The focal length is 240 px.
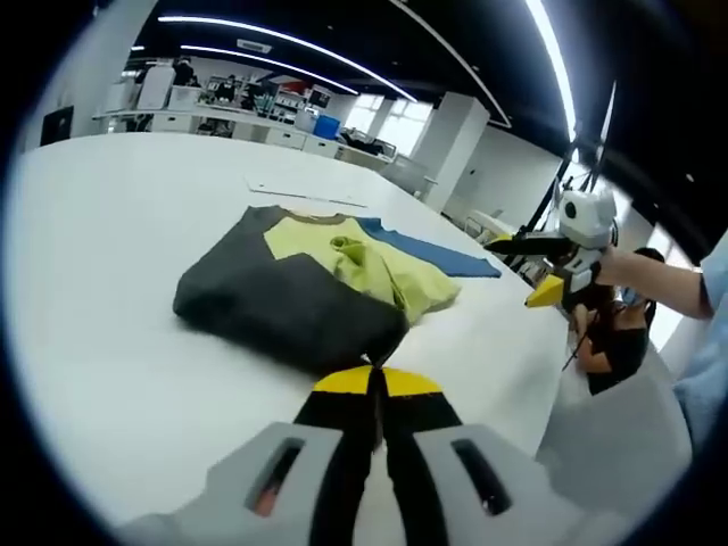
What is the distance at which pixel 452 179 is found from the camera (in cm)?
420.8

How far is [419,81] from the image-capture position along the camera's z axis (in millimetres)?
3971

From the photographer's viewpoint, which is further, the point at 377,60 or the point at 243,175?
the point at 377,60

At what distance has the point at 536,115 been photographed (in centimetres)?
279.8

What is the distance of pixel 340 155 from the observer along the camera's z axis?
2574mm

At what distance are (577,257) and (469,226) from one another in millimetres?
2926

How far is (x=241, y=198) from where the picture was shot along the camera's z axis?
13.99 inches

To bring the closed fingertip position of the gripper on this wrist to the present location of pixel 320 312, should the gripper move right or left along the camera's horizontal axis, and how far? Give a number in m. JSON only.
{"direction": "left", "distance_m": 0.036}

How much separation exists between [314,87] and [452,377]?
789.3cm

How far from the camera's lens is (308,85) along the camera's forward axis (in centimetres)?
541.0

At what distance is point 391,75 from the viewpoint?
4169mm

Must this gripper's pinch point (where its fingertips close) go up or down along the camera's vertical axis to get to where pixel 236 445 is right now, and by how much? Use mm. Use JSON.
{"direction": "down", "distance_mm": 57}

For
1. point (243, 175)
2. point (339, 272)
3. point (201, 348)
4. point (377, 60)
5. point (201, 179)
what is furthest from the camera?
point (377, 60)

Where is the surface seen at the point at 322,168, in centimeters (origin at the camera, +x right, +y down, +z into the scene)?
(-18.4, -34.2, 77.8)

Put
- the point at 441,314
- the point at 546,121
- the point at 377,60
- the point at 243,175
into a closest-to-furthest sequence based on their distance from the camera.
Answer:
1. the point at 441,314
2. the point at 243,175
3. the point at 546,121
4. the point at 377,60

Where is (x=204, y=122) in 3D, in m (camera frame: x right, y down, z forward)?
(-3.132, -2.643, 2.936)

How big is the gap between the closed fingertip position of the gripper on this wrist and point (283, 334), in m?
0.07

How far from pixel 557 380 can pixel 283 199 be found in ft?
1.94

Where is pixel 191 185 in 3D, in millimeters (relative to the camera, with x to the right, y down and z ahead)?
(-327, -143, 316)

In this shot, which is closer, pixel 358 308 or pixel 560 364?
pixel 358 308

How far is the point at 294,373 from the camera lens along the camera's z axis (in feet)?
0.52

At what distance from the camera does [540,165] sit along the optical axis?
3.56 metres

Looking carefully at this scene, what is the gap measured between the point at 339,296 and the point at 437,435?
0.13 m

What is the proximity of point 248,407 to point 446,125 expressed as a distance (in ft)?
15.57

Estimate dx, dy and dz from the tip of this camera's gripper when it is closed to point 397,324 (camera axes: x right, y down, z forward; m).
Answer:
(0.019, -0.009, 0.042)

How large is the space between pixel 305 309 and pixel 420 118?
20.403 feet

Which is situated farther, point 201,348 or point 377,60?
point 377,60
